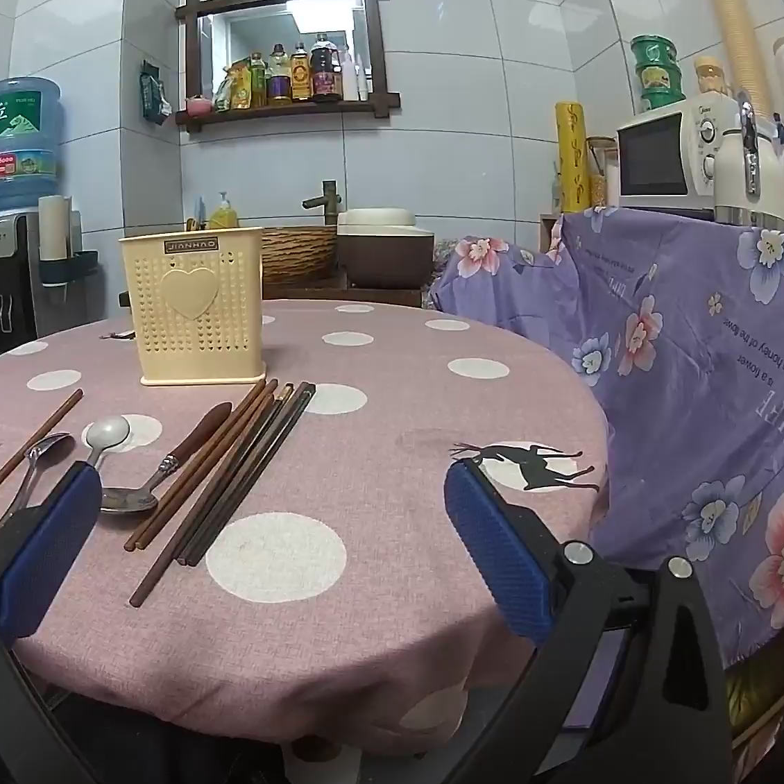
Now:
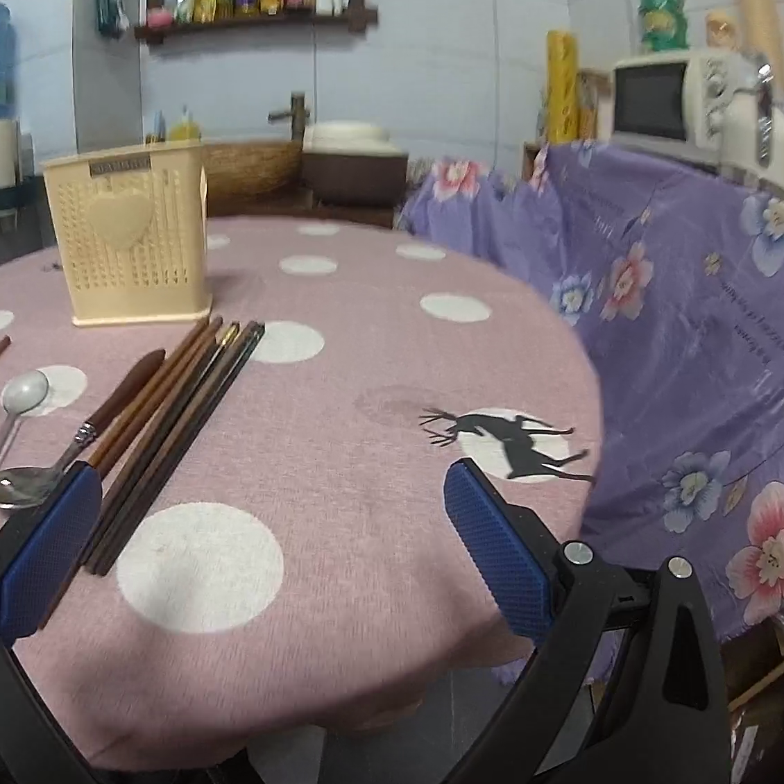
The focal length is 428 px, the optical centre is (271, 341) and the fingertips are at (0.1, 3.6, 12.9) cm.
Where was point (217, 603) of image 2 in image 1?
[293, 582]
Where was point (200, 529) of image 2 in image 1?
[274, 532]
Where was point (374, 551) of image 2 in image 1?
[417, 542]
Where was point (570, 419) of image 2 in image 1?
[579, 446]
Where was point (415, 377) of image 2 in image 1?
[445, 422]
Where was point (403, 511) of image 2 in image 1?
[438, 515]
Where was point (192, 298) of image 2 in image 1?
[251, 363]
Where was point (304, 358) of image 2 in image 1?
[350, 410]
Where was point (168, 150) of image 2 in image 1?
[232, 232]
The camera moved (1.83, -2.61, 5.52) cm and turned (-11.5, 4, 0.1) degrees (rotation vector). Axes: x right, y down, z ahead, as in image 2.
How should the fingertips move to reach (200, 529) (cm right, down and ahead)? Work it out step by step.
Same point in image 1: (274, 532)
Lens distortion: noticeable, but triangulation still works here
With the camera's turn undone = (274, 532) rotated by (11.5, -4, -0.1) degrees = (245, 437)
Parallax in y = 437 - 529 = -92 px
Pixels from centre = 437 - 341 = 96 px
Depth = (focal length * move down - pixels from centre * move ahead) / parallax = (428 * (-2.61) - 96 * 5.52) / (-92) = (-1117.08 - 529.92) / (-92) = -1647 / (-92) = 17.9 cm
Right of the camera ~ -3.2 cm
Down from the camera ~ 8.5 cm
Offset = (right, down, depth) - fingertips = (-3.2, 8.5, 17.9) - (0.1, 3.6, 12.9) = (-3.3, 4.9, 5.0) cm
Between the fingers? no
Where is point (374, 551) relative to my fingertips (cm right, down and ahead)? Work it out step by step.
Same point in image 1: (417, 542)
Lens distortion: noticeable, but triangulation still works here
With the camera's turn undone = (417, 542) rotated by (11.5, -4, -0.1) degrees = (376, 442)
Parallax in y = 442 - 551 = -109 px
Pixels from centre = 442 - 341 = 101 px
Depth = (focal length * move down - pixels from centre * move ahead) / parallax = (428 * (-2.61) - 101 * 5.52) / (-109) = (-1117.08 - 557.52) / (-109) = -1674.6 / (-109) = 15.4 cm
Right of the camera ~ 4.1 cm
Down from the camera ~ 8.5 cm
Offset = (right, down, depth) - fingertips = (4.1, 8.5, 15.4) - (0.1, 3.6, 12.9) = (4.0, 4.9, 2.5) cm
Between the fingers? no
